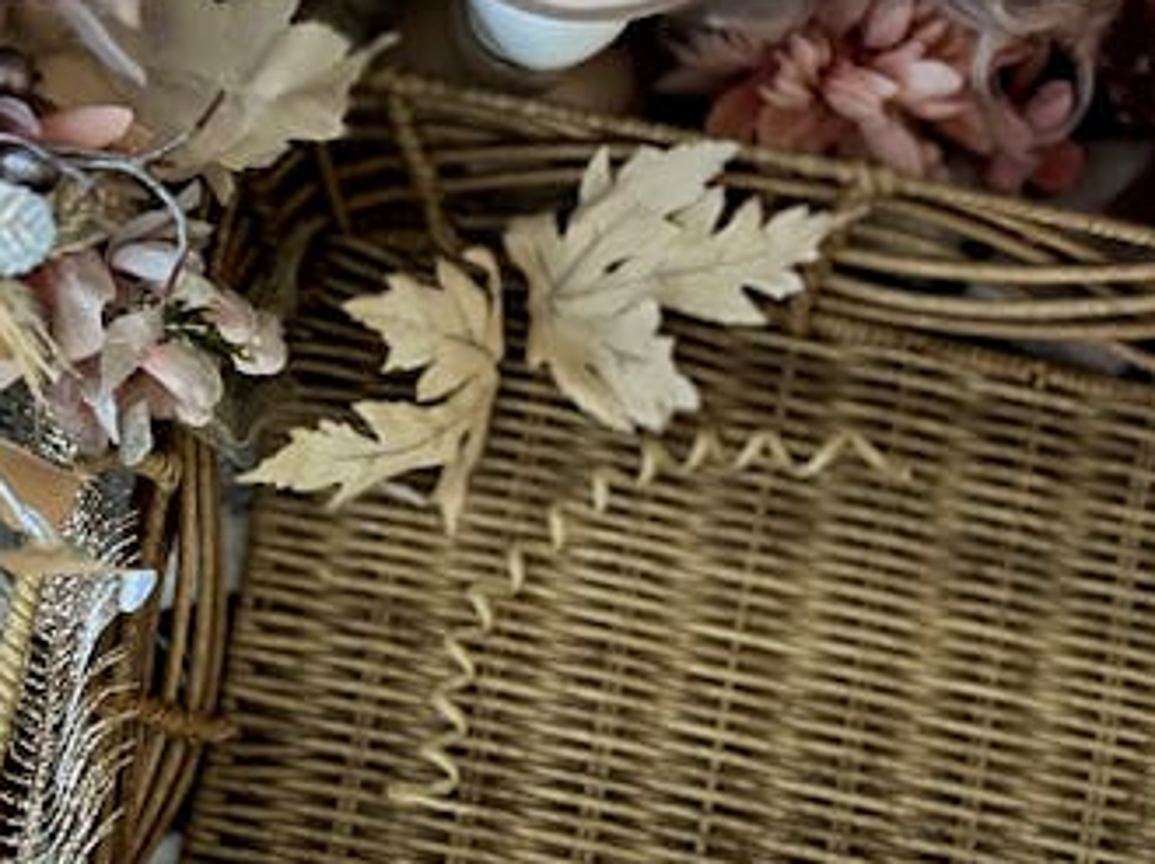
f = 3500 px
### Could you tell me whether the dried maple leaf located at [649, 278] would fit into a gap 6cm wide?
no

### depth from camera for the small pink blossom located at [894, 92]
86.2cm

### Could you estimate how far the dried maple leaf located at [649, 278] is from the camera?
84.4cm

